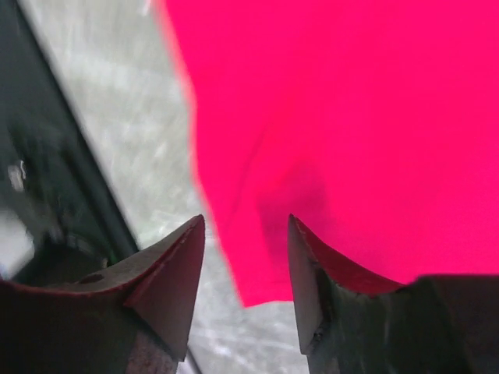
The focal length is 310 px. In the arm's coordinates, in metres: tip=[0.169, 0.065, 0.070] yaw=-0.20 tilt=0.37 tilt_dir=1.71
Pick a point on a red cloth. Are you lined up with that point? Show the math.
Red cloth: at (345, 114)
Where the gripper would land: (259, 172)
Error right in the picture ≈ 0.048 m
Error up in the picture ≈ 0.039 m
Picture right, in the arm's axes = (cos(yaw), sin(yaw)) = (cos(-0.20), sin(-0.20)) = (0.980, -0.199)
Picture up, in the arm's axes = (-sin(yaw), cos(yaw)) = (0.199, 0.980)
Move = error right * picture right + error up * picture up = 0.048 * (0.980, -0.199) + 0.039 * (0.199, 0.980) = (0.055, 0.029) m
New position = tip + move = (0.169, 0.065) + (0.055, 0.029) = (0.224, 0.094) m
Length of the move = sqrt(0.055^2 + 0.029^2) = 0.062 m
Lined up (within 0.02 m)? 0.062 >= 0.02, so no
